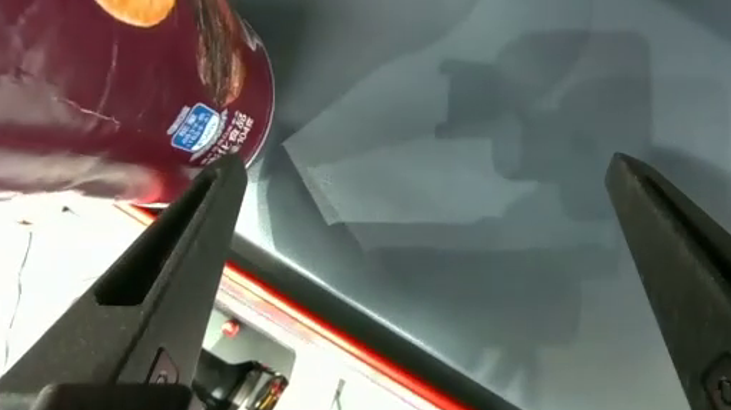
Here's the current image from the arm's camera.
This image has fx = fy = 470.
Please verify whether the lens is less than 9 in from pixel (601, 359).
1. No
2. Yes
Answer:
2
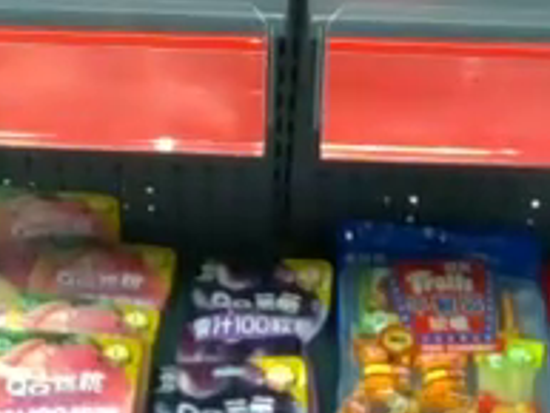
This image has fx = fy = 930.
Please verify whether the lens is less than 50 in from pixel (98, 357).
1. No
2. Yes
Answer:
2
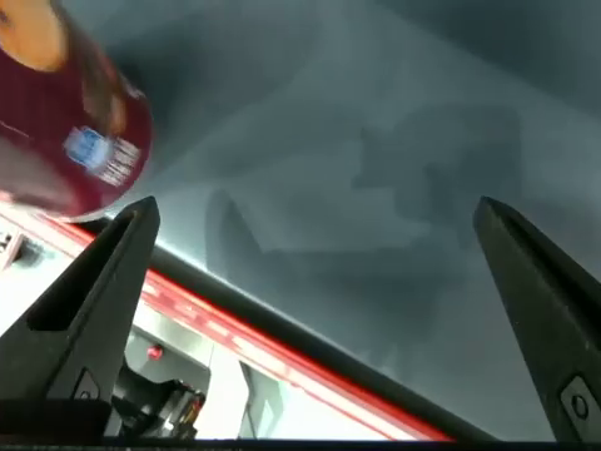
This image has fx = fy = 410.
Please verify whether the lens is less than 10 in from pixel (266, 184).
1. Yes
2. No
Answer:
1
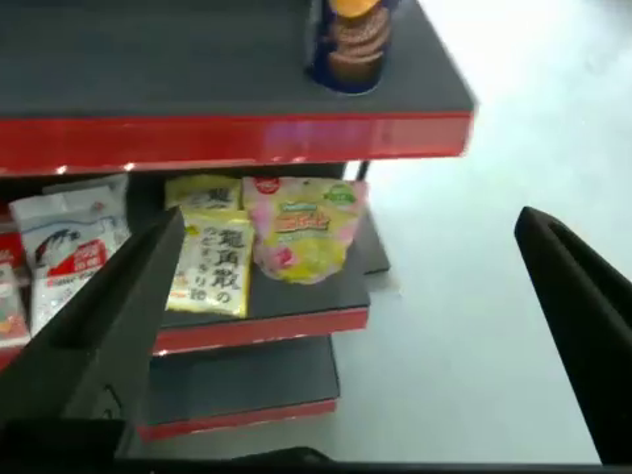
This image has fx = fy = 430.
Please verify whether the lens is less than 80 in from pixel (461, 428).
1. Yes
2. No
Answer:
1
